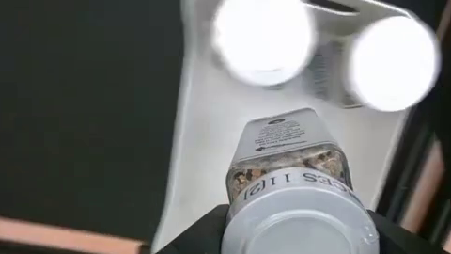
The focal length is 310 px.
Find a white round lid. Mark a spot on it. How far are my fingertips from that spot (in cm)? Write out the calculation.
Where the fingertips would meet: at (300, 219), depth ≈ 10.9 cm
White round lid: at (394, 65), depth ≈ 15.6 cm
Forward = object depth - fingertip depth = 15.6 - 10.9 = 4.7 cm
Right of the fingertips ≈ 5.3 cm
Down from the fingertips ≈ -7.1 cm
Total distance = √(forward² + right² + down²) = √(4.7² + 5.3² + (-7.1)²) = 10.0 cm
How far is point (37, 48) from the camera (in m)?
0.228
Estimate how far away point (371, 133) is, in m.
0.279
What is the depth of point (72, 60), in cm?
23.4
